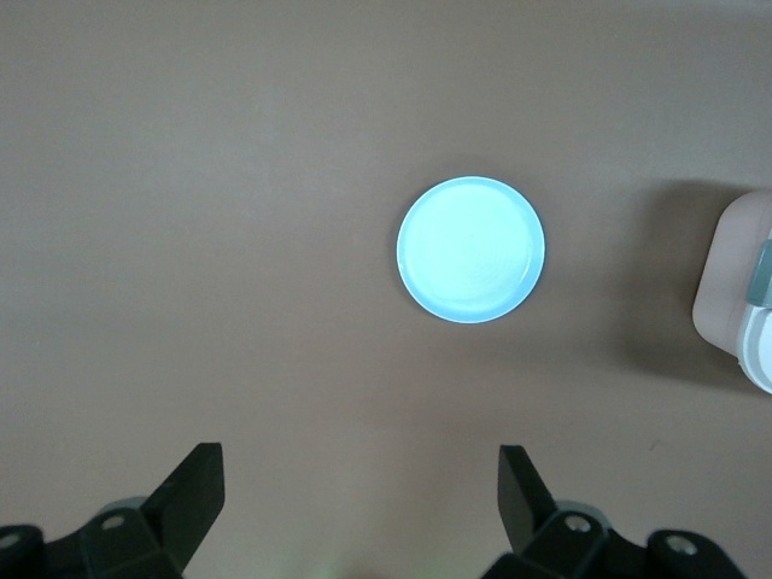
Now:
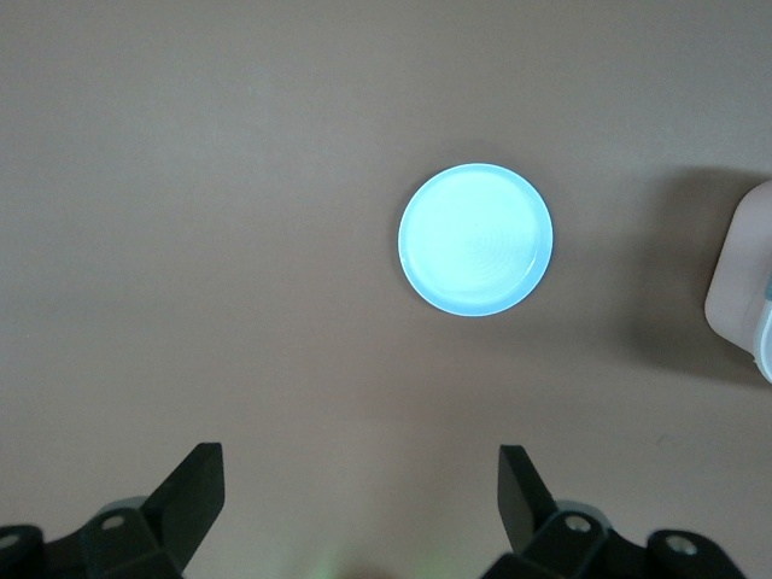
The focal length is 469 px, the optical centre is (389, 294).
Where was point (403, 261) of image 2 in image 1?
[401, 270]
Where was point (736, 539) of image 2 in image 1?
[729, 543]
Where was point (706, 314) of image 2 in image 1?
[693, 319]
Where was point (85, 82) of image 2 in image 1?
[99, 101]
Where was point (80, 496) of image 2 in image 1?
[83, 502]
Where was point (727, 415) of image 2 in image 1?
[717, 419]
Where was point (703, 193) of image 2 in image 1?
[688, 205]
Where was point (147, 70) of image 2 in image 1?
[159, 89]
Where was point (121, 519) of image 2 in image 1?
on the gripper
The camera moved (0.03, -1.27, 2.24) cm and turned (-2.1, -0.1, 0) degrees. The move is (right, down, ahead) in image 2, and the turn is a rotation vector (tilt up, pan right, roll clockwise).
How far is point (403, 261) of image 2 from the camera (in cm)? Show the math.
Same point in image 1: (401, 270)
Lens distortion: small
With the camera's turn undone = (401, 270) rotated by (2.1, 0.1, 0) degrees = (402, 253)
Parallax in y = 253 - 261 = -8 px, too small to triangulate
Estimated depth: about 57.7 cm
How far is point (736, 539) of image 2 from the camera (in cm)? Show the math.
Same point in image 1: (729, 543)
Lens distortion: small
With the camera's turn undone = (729, 543) rotated by (2.1, 0.1, 0) degrees = (724, 522)
Parallax in y = 522 - 539 = -17 px
Pixels from centre = 522 - 294 = 228 px
Depth = (focal length * move down - pixels from centre * move ahead) / parallax = (469 * (-1.27) - 228 * 2.24) / (-17) = (-595.63 - 510.72) / (-17) = -1106.35 / (-17) = 65.1 cm
